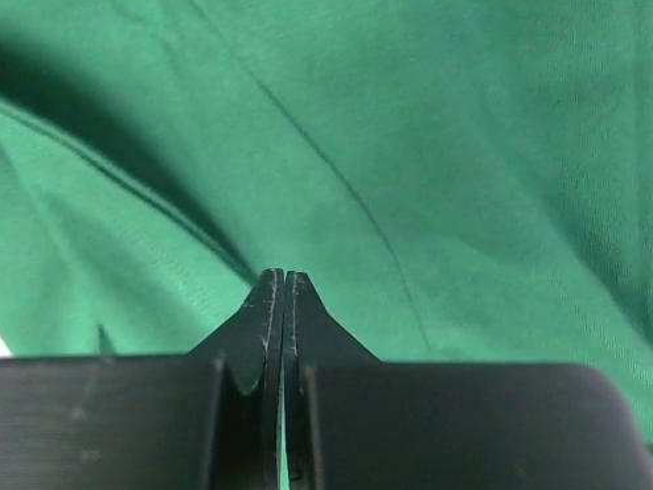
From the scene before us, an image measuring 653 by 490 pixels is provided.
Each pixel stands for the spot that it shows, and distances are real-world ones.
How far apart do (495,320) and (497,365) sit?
0.516 ft

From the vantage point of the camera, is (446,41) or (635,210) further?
(635,210)

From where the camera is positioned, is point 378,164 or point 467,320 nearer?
point 378,164

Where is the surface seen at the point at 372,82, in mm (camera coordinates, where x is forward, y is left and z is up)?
(149, -13, 47)

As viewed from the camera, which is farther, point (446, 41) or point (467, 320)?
point (467, 320)

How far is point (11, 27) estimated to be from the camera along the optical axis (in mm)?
140

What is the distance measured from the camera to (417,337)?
0.624ft

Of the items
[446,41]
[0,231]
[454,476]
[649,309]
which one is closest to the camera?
[454,476]

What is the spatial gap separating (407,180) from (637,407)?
0.12m

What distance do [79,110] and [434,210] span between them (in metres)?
0.12

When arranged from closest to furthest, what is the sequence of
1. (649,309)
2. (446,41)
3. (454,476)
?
1. (454,476)
2. (446,41)
3. (649,309)

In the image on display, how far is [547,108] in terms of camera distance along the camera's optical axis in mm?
156

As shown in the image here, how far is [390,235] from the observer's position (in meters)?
0.17

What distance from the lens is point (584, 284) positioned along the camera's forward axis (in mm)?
180

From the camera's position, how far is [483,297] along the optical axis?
0.18 m

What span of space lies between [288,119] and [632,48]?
0.10 m

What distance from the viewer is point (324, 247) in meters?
0.17

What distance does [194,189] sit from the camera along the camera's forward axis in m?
0.16

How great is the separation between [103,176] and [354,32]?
0.09 m

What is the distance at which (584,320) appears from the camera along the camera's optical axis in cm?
18.5

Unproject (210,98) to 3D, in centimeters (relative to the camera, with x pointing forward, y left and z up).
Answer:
(15.1, 3.5, 4.4)

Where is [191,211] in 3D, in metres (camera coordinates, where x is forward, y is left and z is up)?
(0.166, 0.044, 0.011)
